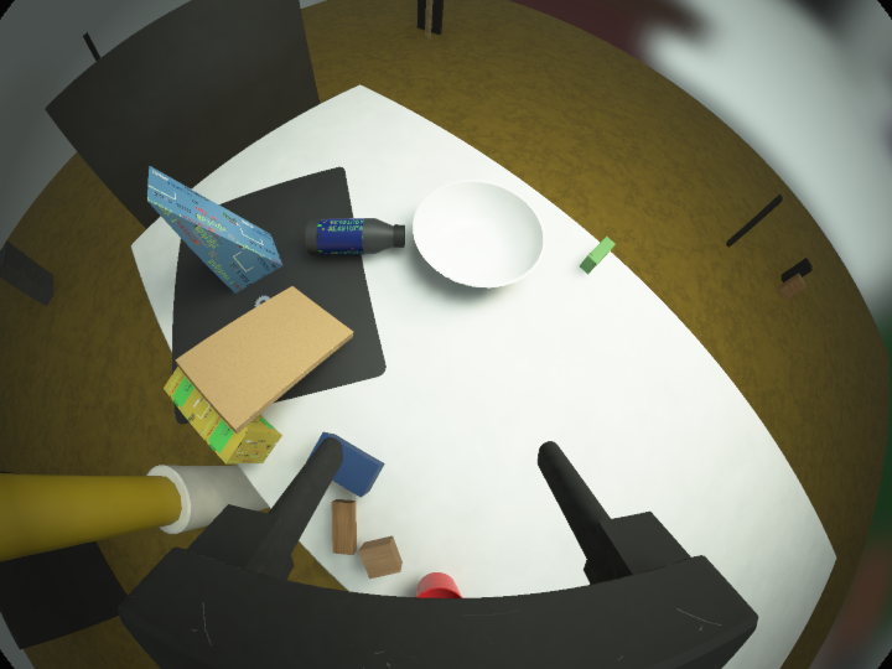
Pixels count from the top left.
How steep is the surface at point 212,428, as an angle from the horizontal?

0 deg.

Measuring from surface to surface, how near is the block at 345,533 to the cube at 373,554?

0.8 centimeters.

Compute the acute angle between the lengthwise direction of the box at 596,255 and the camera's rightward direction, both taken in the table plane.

43 deg.

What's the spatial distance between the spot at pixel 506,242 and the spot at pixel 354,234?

20.0 centimeters.

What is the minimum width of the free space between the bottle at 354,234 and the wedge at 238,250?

4.5 centimeters.

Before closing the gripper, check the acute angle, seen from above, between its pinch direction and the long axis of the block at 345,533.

89 deg.

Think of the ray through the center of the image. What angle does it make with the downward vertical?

20 deg.

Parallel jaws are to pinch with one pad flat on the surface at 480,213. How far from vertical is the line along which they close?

40 deg.

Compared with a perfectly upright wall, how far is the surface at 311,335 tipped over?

60 deg.

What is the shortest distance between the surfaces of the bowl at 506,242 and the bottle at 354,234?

1.4 centimeters.

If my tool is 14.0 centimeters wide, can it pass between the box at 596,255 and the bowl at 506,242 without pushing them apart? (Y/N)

N.

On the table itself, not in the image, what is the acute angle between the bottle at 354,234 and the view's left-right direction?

0 deg.

